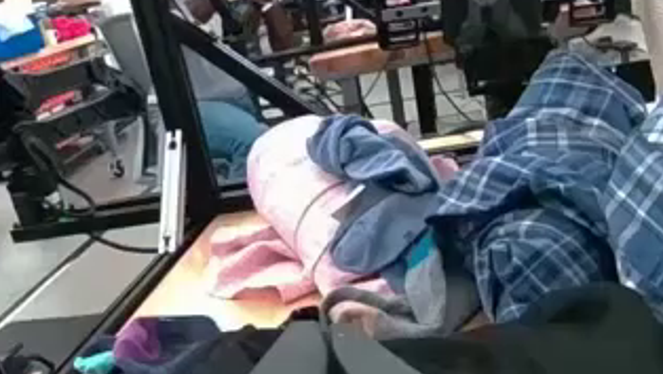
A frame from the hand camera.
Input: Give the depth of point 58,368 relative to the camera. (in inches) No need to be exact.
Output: I'd say 20 inches.
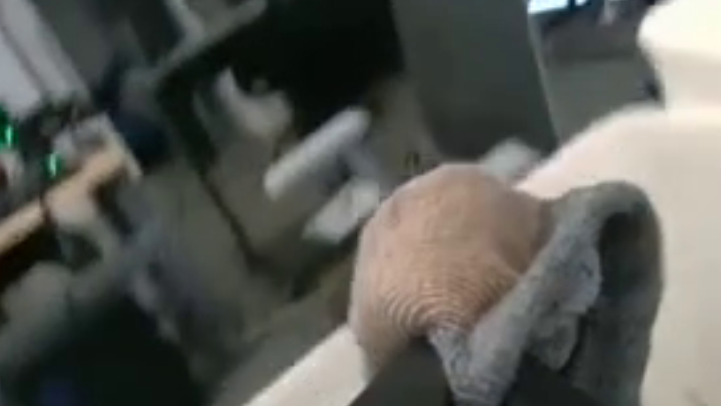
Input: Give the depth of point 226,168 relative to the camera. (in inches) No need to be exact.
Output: I'd say 145 inches.
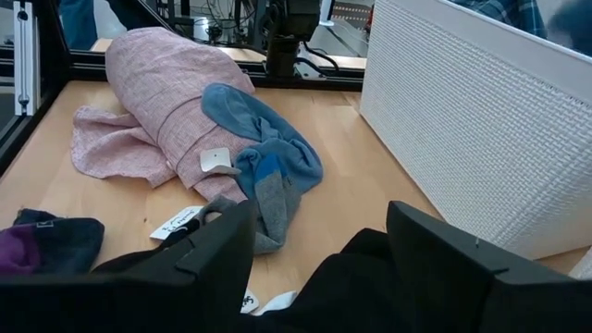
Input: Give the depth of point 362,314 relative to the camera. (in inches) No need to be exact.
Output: I'd say 9 inches.
